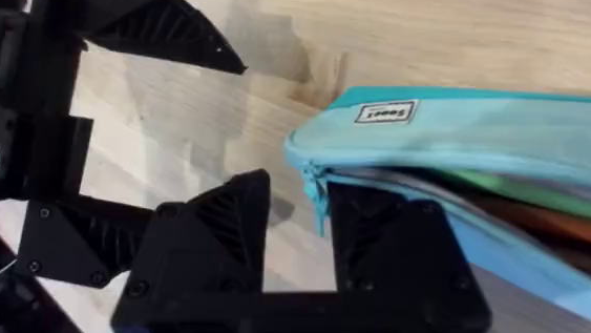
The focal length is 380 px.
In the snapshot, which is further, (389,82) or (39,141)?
(389,82)

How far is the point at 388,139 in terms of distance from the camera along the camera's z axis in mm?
205

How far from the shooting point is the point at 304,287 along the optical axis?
304 mm

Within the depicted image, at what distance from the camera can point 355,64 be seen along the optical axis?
0.273 metres

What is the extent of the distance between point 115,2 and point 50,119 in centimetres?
7.7

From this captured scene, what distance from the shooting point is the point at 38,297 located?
260.8cm

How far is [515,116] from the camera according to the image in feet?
0.654

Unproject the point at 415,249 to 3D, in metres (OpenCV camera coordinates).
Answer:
(0.037, 0.026, 0.121)

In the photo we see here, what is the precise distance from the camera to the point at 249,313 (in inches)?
3.81

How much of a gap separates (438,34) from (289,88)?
0.385 ft

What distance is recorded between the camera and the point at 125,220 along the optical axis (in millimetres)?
223

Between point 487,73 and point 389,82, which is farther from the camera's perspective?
point 389,82

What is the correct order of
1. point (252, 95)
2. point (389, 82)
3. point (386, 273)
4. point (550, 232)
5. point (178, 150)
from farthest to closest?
point (178, 150) → point (252, 95) → point (389, 82) → point (550, 232) → point (386, 273)

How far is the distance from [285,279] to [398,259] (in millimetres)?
210

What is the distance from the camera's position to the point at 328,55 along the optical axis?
11.22 inches

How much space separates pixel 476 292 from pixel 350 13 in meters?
0.223

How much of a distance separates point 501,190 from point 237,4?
0.837 feet

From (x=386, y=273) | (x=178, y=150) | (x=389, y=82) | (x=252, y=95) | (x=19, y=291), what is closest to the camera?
(x=386, y=273)

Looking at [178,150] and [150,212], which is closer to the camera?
[150,212]

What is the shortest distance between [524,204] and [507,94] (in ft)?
0.204

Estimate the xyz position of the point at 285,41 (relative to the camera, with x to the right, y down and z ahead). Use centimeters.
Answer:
(-0.8, -10.1, 30.5)

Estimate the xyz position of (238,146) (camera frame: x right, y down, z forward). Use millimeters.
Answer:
(-50, -18, 336)

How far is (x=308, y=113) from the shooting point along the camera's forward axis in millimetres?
296
